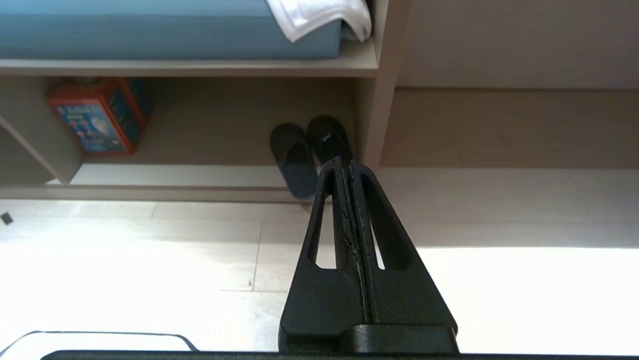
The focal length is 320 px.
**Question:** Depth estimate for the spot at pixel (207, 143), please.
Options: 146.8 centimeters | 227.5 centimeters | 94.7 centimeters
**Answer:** 94.7 centimeters

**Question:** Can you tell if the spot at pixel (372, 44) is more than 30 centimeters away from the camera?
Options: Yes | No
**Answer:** Yes

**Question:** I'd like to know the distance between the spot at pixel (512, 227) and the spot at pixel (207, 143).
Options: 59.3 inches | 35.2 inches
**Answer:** 35.2 inches

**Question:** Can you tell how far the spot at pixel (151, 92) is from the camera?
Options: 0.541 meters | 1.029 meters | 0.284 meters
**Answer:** 1.029 meters

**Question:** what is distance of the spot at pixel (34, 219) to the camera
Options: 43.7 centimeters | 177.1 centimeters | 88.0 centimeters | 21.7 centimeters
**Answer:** 88.0 centimeters

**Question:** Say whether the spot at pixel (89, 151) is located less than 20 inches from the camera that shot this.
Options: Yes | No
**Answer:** No

